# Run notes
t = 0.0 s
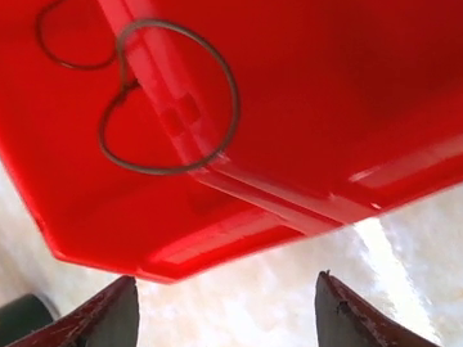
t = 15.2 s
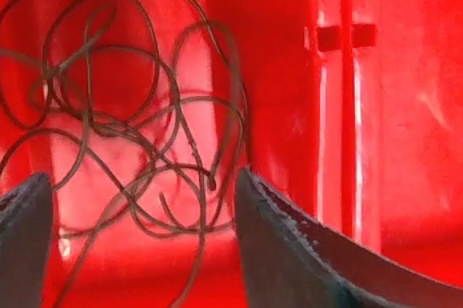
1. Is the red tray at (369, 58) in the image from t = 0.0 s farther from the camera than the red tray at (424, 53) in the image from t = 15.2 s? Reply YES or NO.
NO.
